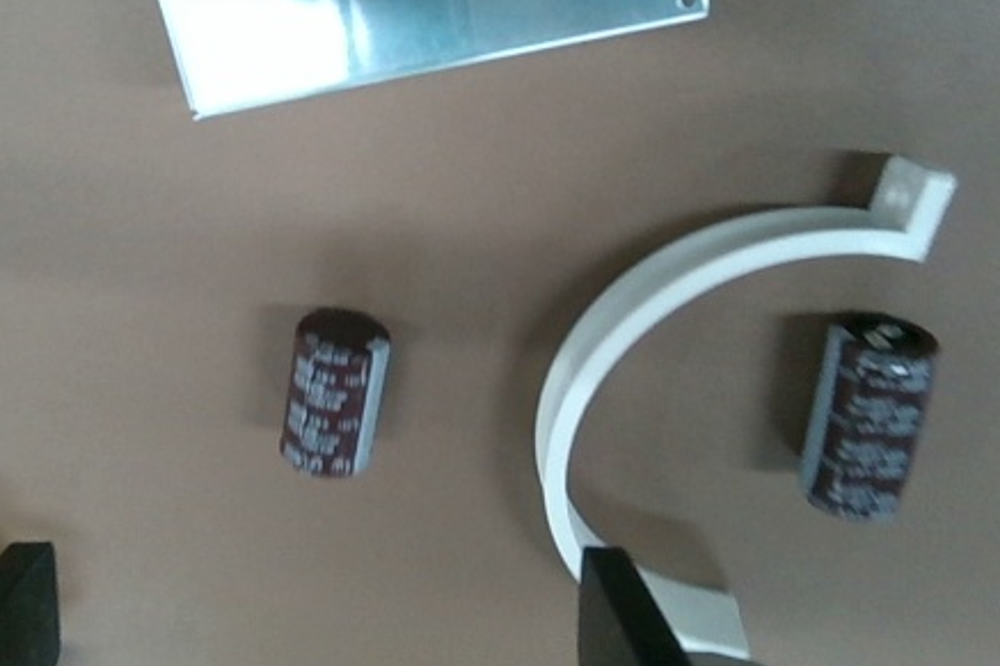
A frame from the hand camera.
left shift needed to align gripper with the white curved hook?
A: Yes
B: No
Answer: B
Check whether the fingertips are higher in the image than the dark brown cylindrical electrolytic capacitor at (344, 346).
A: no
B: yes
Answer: A
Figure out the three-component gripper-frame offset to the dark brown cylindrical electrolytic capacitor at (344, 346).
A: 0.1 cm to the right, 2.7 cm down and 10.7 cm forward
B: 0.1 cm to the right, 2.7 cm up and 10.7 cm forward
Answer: B
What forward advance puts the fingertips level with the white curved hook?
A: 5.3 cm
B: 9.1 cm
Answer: B
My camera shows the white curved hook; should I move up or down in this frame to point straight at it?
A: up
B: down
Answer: A
